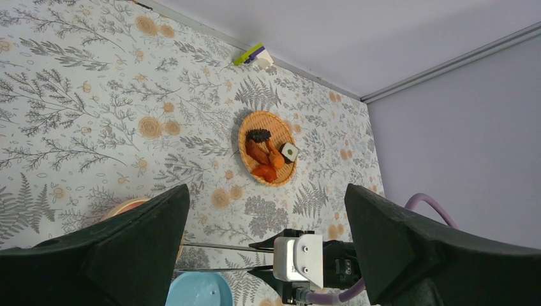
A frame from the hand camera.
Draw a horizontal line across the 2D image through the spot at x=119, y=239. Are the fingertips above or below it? Above.
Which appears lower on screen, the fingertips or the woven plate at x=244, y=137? The fingertips.
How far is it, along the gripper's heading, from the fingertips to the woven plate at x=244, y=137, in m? 0.328 m.
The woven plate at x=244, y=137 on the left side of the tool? Yep.
